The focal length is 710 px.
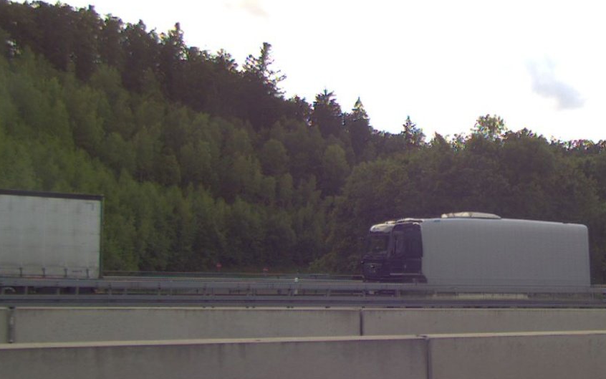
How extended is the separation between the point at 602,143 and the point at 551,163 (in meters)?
17.7

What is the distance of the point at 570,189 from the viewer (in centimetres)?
5517

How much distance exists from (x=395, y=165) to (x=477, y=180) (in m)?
8.17

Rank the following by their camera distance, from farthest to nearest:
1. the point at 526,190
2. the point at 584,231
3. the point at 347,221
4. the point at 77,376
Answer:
1. the point at 347,221
2. the point at 526,190
3. the point at 584,231
4. the point at 77,376

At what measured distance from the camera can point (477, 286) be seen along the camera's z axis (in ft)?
99.5

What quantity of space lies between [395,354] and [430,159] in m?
49.3

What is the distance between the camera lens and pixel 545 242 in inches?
1250

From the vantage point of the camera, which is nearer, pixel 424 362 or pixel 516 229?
pixel 424 362

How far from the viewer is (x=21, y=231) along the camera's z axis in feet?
86.7

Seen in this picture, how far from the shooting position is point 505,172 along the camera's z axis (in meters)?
55.3

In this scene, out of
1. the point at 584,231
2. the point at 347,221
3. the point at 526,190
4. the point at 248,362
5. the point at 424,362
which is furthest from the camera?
the point at 347,221

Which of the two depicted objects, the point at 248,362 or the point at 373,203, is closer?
the point at 248,362

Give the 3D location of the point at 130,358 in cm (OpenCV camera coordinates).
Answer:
(-108, 104, 463)

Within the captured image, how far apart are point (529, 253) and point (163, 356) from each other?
1143 inches

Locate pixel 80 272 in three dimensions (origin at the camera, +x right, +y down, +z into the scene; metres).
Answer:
(-6.49, 2.44, 22.10)

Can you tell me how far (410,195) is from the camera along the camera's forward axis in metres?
53.4

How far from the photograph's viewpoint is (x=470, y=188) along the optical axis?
55.5m

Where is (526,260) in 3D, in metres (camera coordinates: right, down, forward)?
(10.22, 3.04, 31.19)

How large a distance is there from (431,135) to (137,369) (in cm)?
5649

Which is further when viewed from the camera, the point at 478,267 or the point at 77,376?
the point at 478,267

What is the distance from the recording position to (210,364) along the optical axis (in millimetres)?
4799

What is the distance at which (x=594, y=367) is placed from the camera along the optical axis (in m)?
5.91

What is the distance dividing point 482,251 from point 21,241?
18.1 meters
